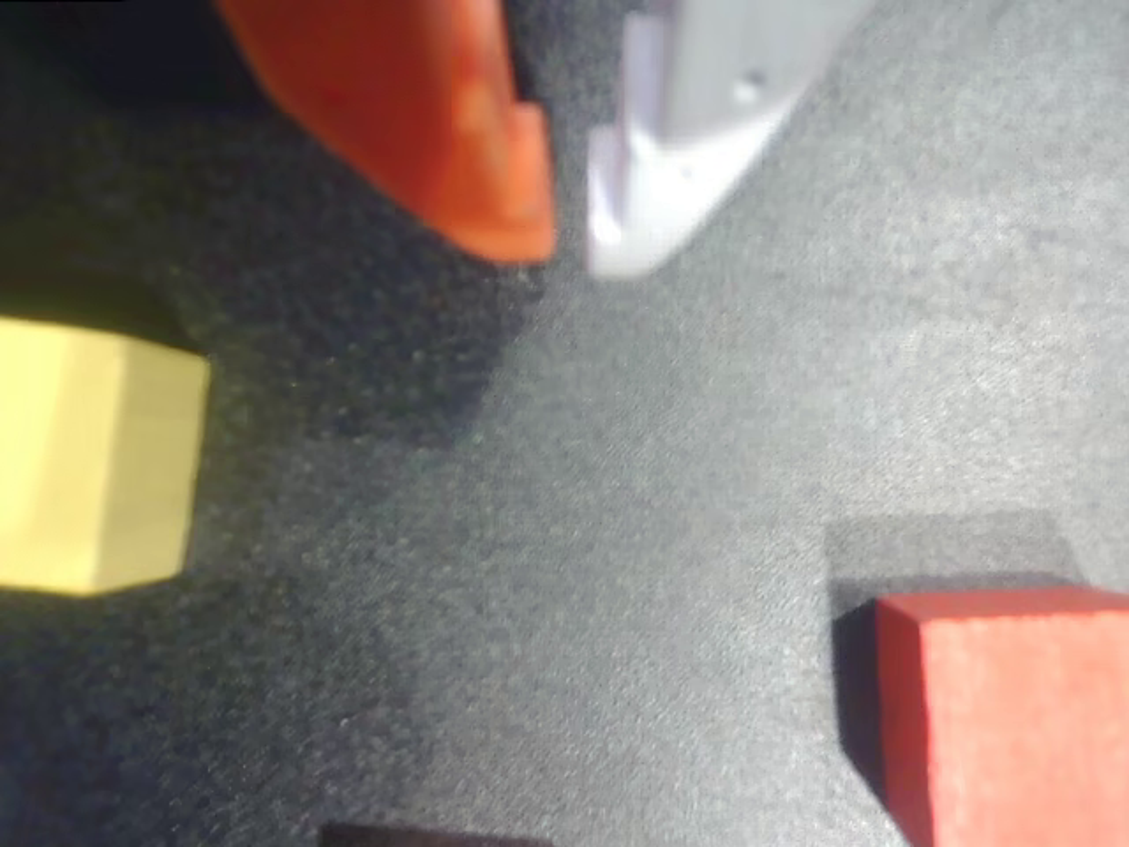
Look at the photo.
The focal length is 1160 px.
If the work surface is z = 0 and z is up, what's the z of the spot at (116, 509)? 0.027 metres
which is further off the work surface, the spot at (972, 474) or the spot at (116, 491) The spot at (116, 491)
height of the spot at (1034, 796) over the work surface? 0.031 metres
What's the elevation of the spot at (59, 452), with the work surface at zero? 0.032 metres
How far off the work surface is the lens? 0.163 metres
